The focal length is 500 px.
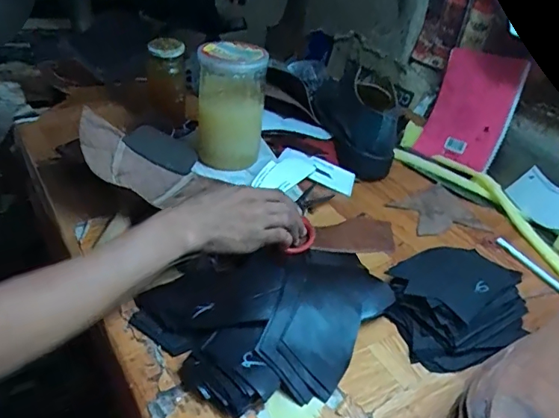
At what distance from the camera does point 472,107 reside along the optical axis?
90.0 centimetres

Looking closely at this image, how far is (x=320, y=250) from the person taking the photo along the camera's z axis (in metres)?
0.618

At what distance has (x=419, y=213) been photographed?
742 millimetres

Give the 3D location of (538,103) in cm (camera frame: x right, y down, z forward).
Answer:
(42.6, -17.4, 82.7)

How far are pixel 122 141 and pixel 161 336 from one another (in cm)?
31.0

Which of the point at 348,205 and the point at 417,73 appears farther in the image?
the point at 417,73

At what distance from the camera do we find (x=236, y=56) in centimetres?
71.9

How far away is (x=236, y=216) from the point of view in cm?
54.7

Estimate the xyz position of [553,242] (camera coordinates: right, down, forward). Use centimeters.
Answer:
(38.8, 4.8, 71.1)

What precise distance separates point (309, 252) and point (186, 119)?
41.1 centimetres

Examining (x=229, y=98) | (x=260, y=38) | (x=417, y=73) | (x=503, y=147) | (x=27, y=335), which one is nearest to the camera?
(x=27, y=335)

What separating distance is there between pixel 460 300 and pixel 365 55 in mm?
669

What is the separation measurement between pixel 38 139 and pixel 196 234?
1.794ft

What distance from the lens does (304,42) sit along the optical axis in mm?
1264

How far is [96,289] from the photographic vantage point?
0.472 metres

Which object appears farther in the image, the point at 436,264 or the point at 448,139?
the point at 448,139

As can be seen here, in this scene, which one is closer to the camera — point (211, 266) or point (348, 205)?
point (211, 266)

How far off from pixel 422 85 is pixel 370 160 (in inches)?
10.82

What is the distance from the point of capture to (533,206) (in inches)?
29.92

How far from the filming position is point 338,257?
2.008ft

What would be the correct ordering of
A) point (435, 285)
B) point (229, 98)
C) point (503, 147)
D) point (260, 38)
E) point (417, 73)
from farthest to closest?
point (260, 38) → point (417, 73) → point (503, 147) → point (229, 98) → point (435, 285)

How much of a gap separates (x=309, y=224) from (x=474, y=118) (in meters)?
0.442

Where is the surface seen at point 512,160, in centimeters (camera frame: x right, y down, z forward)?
(39.8, -8.4, 85.9)
